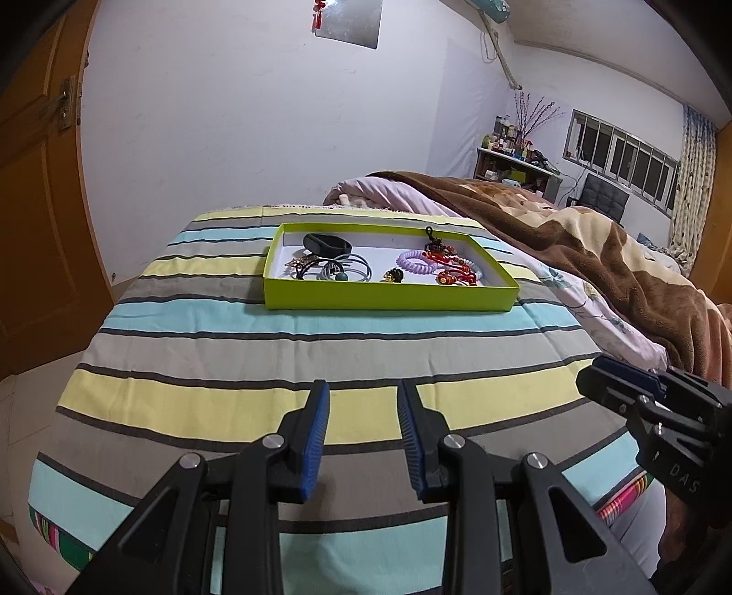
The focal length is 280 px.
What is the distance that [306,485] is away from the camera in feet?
0.222

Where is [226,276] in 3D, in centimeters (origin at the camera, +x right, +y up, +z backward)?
(-15.6, 4.4, -29.7)

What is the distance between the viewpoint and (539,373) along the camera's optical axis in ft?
0.755

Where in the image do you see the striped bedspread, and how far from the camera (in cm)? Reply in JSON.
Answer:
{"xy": [320, 348], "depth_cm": 23.0}

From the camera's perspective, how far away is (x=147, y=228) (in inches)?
37.48

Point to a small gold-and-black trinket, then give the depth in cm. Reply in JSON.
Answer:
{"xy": [394, 275], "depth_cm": 31.0}

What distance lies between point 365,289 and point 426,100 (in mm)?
1885

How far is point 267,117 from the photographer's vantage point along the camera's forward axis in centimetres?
101.2

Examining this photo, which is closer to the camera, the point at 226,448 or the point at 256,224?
the point at 226,448

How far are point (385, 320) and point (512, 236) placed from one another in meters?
0.627

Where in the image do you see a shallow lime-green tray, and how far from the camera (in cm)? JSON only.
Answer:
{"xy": [389, 299], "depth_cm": 26.9}

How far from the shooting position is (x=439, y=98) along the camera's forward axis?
1487mm

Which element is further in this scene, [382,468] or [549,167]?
[549,167]

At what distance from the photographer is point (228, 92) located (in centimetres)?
82.5

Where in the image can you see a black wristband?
(327,243)

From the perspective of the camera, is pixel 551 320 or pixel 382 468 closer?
pixel 382 468

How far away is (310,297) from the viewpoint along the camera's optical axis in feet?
0.839

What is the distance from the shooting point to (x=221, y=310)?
9.85 inches

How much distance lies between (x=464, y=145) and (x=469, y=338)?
2308mm

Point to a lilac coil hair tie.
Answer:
(414, 262)

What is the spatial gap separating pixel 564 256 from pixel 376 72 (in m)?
1.386

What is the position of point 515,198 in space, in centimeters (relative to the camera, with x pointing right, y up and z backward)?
(71.8, 54.2, -109.3)
